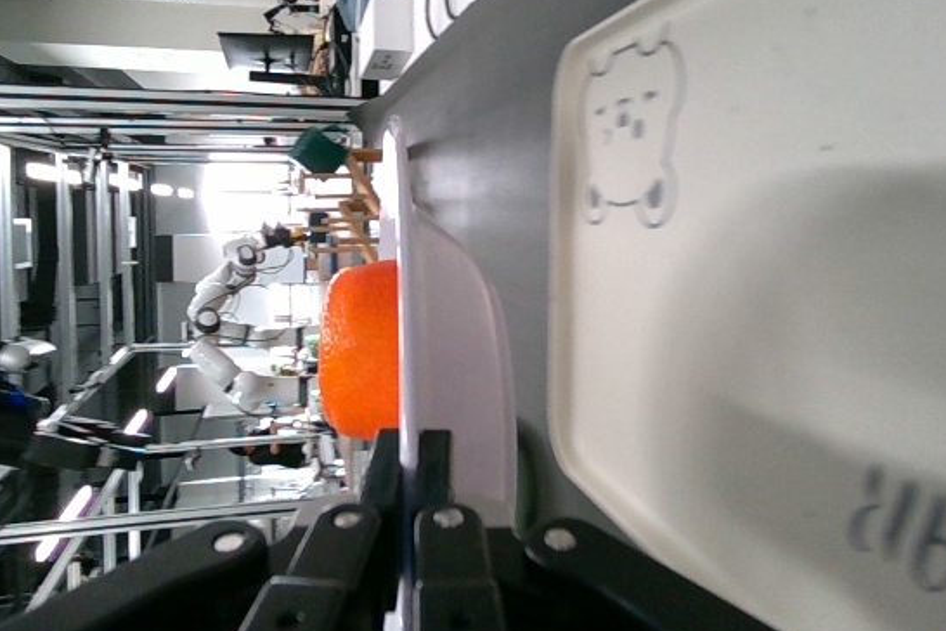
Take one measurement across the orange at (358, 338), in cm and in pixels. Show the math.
Physical span: about 5.5 cm
Edge pixels: (358, 267), (358, 437)
Apparent span = 437 - 267 = 170 px
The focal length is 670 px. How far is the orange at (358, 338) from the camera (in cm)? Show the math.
Distance = focal length * physical span / apparent span = 670 * 5.5 / 170 = 21.7 cm
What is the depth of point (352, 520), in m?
0.118
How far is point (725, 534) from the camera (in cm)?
28.0
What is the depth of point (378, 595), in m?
0.120
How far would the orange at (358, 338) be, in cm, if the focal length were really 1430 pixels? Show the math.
Distance = focal length * physical span / apparent span = 1430 * 5.5 / 170 = 46.3 cm
